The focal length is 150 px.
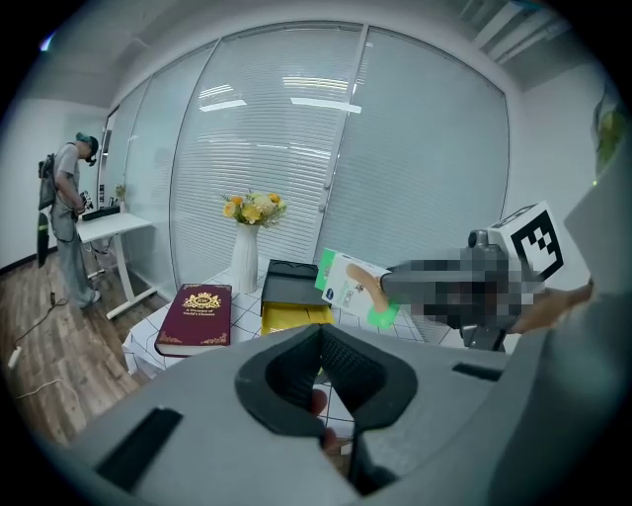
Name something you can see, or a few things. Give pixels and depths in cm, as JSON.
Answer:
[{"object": "open box", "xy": [291, 317], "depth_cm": 41.8}, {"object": "bandage box", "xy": [354, 286], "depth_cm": 18.9}]

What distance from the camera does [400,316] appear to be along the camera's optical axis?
525mm

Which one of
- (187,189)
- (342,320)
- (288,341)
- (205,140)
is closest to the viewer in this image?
(288,341)

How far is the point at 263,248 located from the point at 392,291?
750 mm

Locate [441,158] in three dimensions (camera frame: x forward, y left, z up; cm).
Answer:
(54.4, -62.3, 47.2)

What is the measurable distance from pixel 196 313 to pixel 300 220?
57.5 centimetres

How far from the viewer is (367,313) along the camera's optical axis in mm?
182

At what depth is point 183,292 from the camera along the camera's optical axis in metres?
0.327

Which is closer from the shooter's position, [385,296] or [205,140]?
[385,296]

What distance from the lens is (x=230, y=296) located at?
0.376 meters

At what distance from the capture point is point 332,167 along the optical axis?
62.9 centimetres

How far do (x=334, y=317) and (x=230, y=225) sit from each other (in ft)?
2.437

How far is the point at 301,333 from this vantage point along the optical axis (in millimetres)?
90

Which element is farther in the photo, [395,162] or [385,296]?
[395,162]

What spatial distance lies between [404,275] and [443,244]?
30.28 inches

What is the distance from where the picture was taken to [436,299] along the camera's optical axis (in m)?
0.117

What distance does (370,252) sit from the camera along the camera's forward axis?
0.723 meters

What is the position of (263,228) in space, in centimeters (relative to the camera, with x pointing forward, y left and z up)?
(76.3, 29.1, 12.7)
